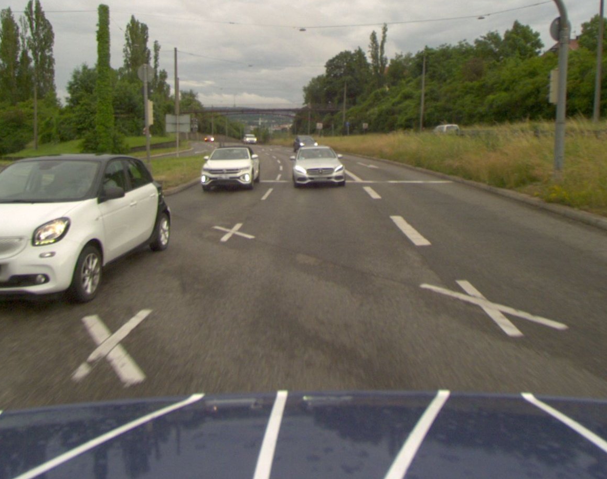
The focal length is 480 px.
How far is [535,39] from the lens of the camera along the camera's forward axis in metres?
77.0

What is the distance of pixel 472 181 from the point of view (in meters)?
16.1

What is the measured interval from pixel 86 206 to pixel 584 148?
13.8m

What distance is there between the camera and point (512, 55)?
214 ft

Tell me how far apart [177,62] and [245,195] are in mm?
45463

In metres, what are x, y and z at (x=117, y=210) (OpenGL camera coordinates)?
(-2.11, 0.33, -5.32)

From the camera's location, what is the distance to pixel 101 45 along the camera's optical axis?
1267 inches

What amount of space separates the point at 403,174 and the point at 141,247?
55.0 feet

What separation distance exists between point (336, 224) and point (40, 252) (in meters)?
6.72

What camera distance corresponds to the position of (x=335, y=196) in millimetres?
15004

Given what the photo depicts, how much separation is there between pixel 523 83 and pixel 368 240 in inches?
1809

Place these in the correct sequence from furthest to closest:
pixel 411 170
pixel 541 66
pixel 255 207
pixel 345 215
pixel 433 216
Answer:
pixel 541 66, pixel 411 170, pixel 255 207, pixel 345 215, pixel 433 216

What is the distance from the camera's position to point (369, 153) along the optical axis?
1404 inches

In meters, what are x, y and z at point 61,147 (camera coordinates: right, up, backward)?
(-27.68, 10.49, -52.23)

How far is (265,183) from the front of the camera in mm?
19329

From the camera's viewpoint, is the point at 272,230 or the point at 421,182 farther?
the point at 421,182

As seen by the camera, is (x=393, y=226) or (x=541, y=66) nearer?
(x=393, y=226)

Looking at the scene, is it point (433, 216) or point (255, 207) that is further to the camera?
point (255, 207)

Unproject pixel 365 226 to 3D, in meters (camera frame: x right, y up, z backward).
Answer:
(1.27, 0.30, -10.08)

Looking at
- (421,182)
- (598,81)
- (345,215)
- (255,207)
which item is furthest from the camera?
(598,81)

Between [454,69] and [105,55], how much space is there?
59.0 metres

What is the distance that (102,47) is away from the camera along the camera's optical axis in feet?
106

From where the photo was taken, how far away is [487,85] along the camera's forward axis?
5752 cm
